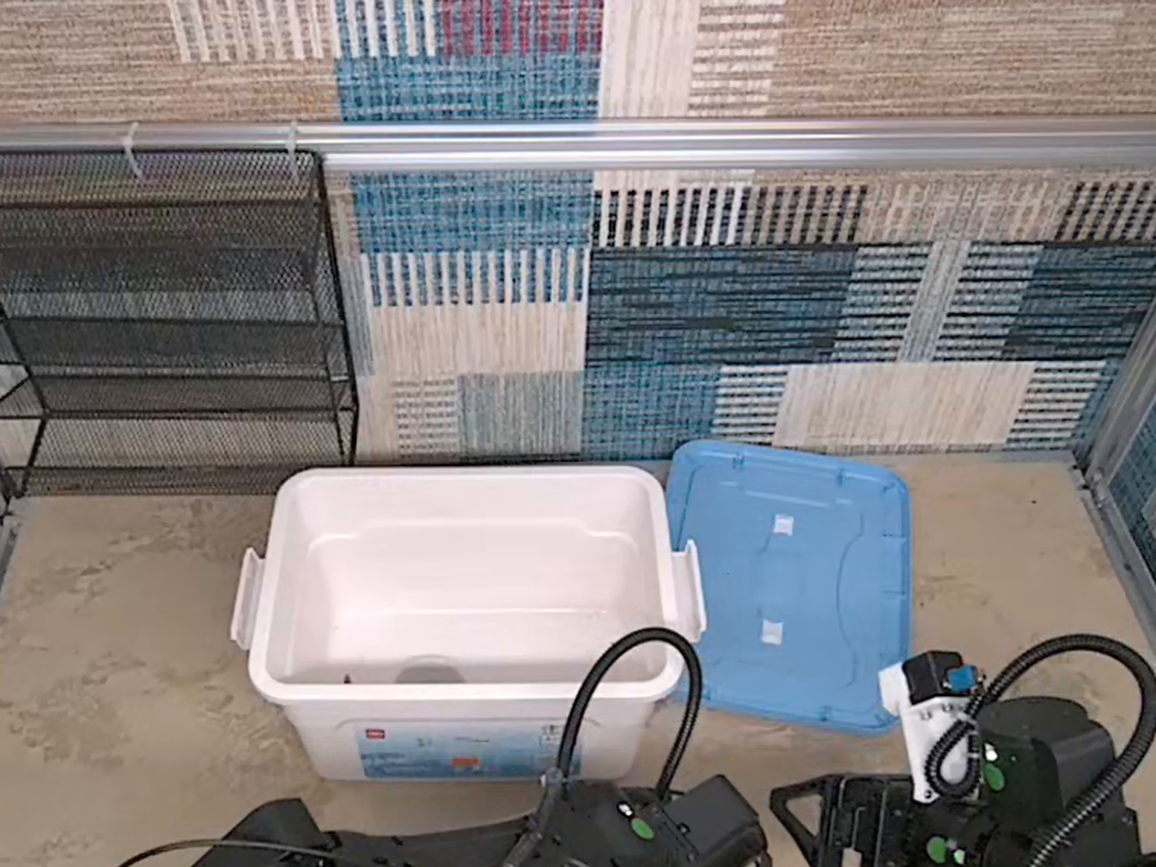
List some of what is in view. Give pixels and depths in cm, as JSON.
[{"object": "black wire shelf rack", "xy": [99, 314], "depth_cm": 112.2}]
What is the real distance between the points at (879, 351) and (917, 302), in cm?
6.6
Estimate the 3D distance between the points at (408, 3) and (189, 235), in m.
0.30
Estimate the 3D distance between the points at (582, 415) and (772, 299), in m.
0.23
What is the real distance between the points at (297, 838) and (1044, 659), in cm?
46.2
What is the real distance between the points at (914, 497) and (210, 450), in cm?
75.0
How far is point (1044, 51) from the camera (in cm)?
94.4
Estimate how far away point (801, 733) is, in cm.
102.5
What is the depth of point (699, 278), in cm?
111.3
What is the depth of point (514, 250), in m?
1.08
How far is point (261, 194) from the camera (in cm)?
102.3
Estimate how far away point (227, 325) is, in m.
1.13
